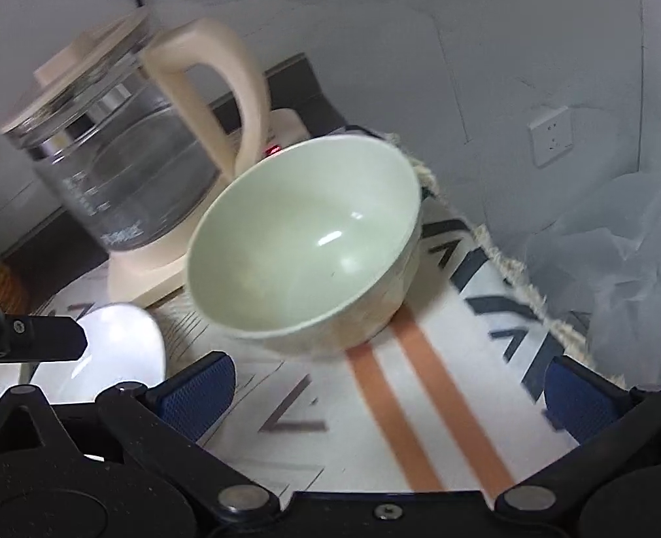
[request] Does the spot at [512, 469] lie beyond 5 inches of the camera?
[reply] yes
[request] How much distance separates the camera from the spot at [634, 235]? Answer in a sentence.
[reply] Its depth is about 28.1 inches.
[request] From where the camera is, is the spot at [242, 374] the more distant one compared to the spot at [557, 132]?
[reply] no
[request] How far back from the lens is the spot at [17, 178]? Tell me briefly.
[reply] About 18.6 inches.
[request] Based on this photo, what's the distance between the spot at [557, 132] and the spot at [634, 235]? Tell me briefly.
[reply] 8.9 inches
